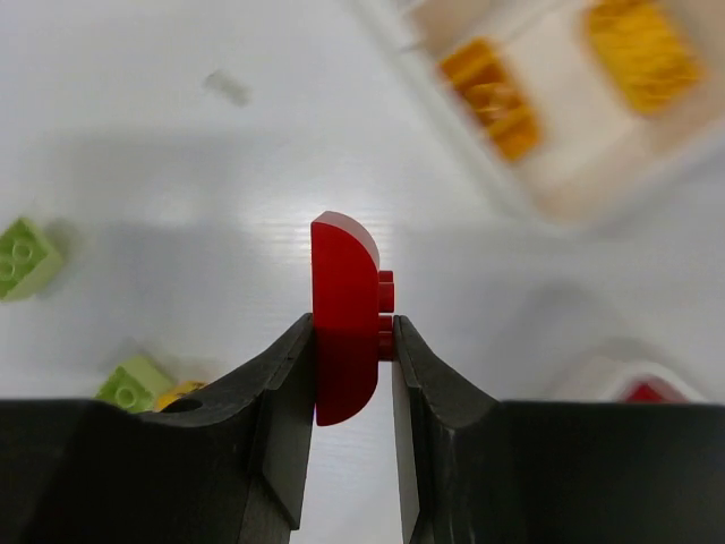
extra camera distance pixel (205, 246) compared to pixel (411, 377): 18.7 centimetres
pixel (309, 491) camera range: 27.9 centimetres
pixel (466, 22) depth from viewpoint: 24.8 centimetres
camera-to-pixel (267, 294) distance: 27.4 centimetres
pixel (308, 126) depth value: 26.5 centimetres
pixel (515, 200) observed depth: 25.5 centimetres
